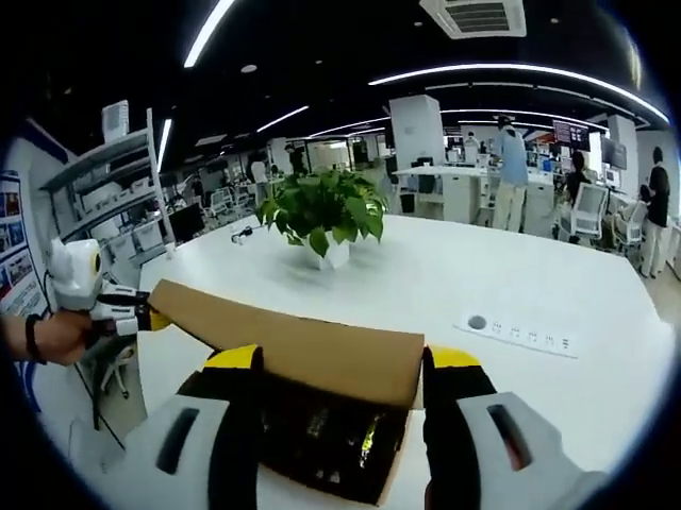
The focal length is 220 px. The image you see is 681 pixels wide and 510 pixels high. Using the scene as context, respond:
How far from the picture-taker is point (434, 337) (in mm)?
372

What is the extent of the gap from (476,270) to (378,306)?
11.94 inches

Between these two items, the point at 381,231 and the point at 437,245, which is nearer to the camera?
the point at 381,231

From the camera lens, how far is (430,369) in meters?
0.086

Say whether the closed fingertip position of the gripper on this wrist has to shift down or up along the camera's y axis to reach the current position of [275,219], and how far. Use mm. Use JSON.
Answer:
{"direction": "up", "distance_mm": 146}

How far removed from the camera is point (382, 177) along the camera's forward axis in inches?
192.80

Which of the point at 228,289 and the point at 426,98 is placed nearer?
the point at 228,289

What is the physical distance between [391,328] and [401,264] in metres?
0.265

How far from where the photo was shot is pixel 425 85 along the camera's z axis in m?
3.661

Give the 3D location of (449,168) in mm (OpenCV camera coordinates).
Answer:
(1673, -1296, 3022)

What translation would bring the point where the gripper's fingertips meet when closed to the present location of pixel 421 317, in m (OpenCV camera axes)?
(0.155, 0.080, 0.302)

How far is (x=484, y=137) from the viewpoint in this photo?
14.783ft

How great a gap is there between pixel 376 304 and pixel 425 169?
11.165 ft

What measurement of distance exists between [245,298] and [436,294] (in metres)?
0.513

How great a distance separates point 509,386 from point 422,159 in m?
4.785

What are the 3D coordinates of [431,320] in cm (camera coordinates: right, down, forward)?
(18.3, 14.0, 41.6)

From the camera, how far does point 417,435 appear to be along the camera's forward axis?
0.211 m

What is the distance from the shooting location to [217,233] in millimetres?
1365

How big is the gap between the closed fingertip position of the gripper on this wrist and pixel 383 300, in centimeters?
39.1

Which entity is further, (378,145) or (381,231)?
(378,145)

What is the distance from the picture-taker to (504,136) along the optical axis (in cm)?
163.6

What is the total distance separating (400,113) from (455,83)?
5.243 feet

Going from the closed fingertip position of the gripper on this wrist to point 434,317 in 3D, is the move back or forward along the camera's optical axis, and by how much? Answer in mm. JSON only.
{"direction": "forward", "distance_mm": 293}

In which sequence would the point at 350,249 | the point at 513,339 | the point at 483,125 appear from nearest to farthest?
1. the point at 513,339
2. the point at 350,249
3. the point at 483,125

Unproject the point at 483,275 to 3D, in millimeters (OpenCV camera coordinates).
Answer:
(378, 64, 510)

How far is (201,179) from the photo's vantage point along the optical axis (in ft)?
15.996

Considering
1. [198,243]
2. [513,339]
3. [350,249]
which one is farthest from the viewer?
[198,243]
